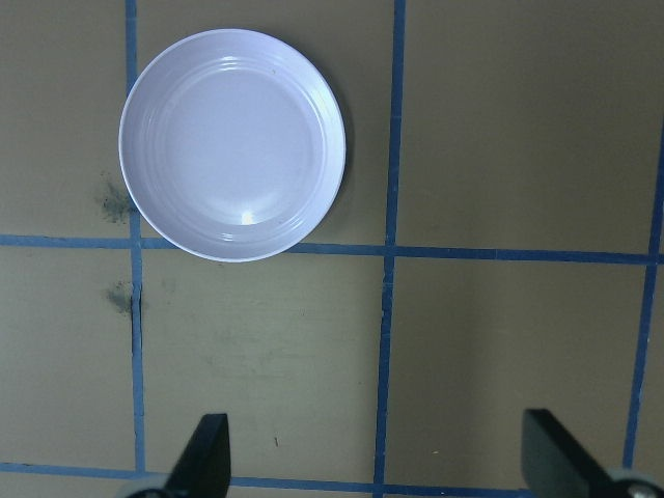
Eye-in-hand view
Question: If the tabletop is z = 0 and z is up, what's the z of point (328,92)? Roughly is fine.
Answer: about 0.02 m

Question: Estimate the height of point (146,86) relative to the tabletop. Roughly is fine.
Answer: about 0.02 m

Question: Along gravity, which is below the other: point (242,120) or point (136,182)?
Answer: point (242,120)

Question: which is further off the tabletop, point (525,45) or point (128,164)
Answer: point (128,164)

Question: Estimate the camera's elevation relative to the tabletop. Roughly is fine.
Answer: about 0.44 m

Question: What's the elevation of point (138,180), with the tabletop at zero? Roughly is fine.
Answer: about 0.02 m

